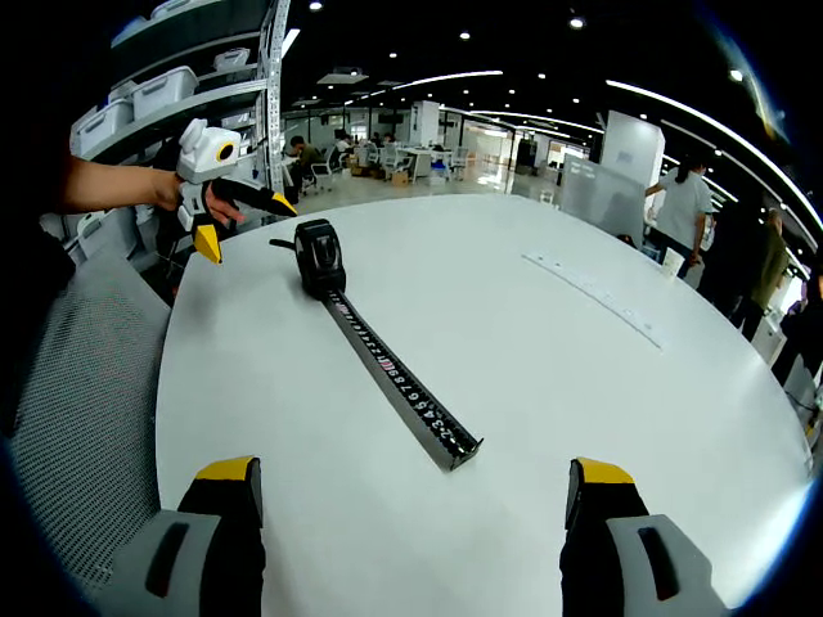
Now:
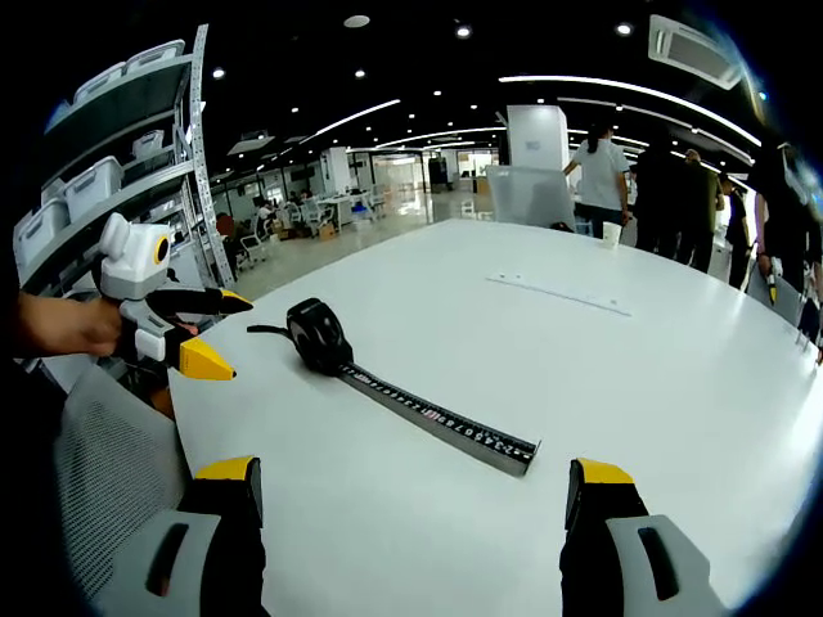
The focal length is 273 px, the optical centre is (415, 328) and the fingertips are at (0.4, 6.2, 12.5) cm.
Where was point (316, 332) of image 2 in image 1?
[312, 250]
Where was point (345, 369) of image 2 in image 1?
[332, 295]
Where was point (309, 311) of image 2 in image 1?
[312, 229]
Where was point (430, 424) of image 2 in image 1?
[379, 374]
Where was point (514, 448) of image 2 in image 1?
[453, 435]
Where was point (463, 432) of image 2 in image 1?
[407, 394]
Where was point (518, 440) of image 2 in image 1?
[461, 427]
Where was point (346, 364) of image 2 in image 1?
[335, 291]
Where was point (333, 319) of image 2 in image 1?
[334, 242]
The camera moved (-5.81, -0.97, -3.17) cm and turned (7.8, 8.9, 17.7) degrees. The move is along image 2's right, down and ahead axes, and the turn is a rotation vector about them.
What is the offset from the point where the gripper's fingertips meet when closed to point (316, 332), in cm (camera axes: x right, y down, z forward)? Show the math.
In image 1: (312, 250)
Lens distortion: too large to triangulate
Depth ≈ 29.6 cm
Right of the camera ≈ -11.2 cm
Down from the camera ≈ 0.4 cm
From the fingertips = (right, down, depth) − fingertips = (-11.2, 0.4, 29.6) − (0.4, 6.2, 12.5) = (-11.6, -5.8, 17.1) cm
Between the fingers? no
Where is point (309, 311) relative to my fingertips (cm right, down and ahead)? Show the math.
In image 1: (312, 229)
Lens distortion: too large to triangulate
Depth ≈ 30.0 cm
Right of the camera ≈ -12.3 cm
Down from the camera ≈ -2.0 cm
From the fingertips = (right, down, depth) − fingertips = (-12.3, -2.0, 30.0) − (0.4, 6.2, 12.5) = (-12.7, -8.2, 17.5) cm
Between the fingers? no
